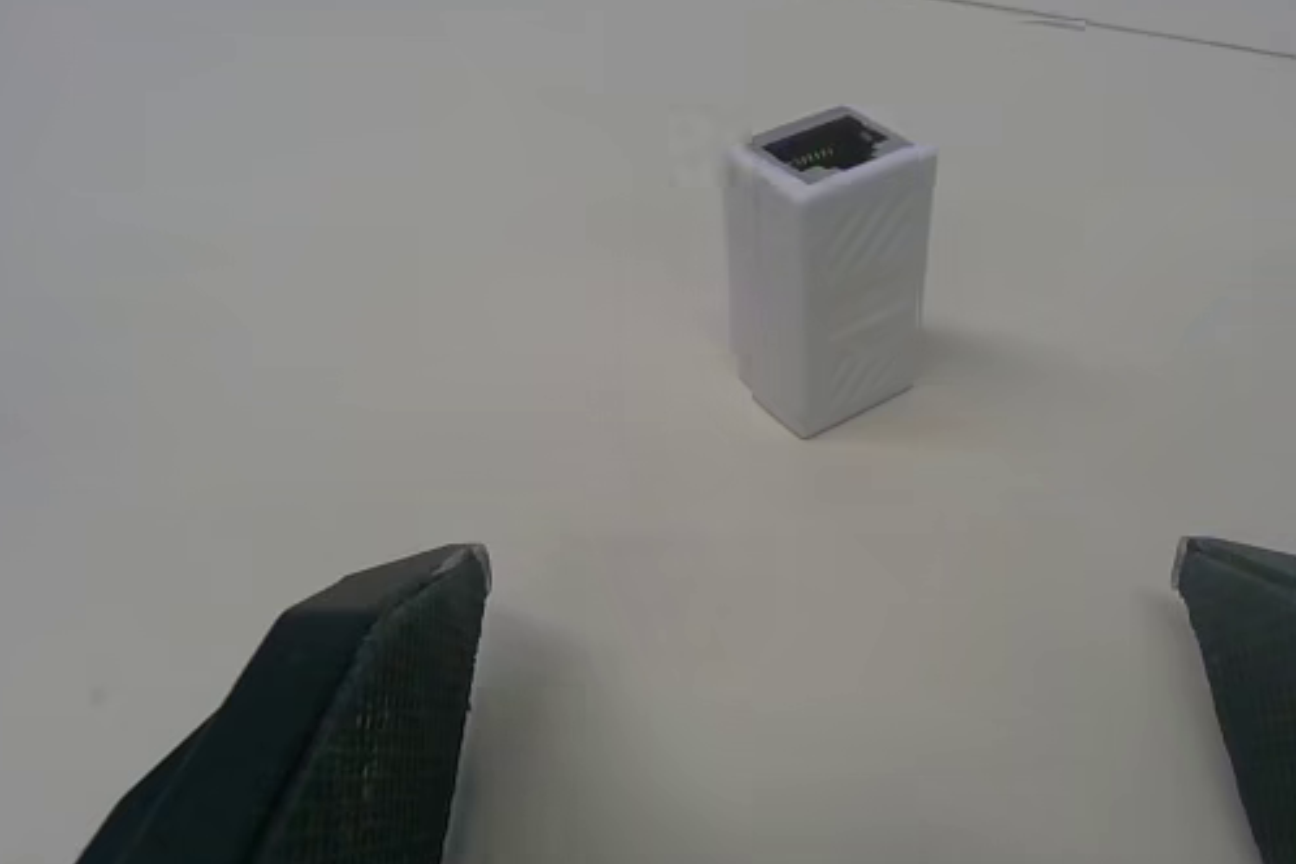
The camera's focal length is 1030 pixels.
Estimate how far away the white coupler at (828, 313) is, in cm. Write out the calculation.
Physical size ≈ 3.8 cm
Endpoints: (828, 110), (828, 428)
Apparent size = 428 − 110 = 318 px
Depth = focal length × physical size / apparent size = 1030 × 3.8 / 318 = 12.3 cm
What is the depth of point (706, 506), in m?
0.12
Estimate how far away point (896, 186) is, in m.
0.11
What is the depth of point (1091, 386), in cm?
13.3
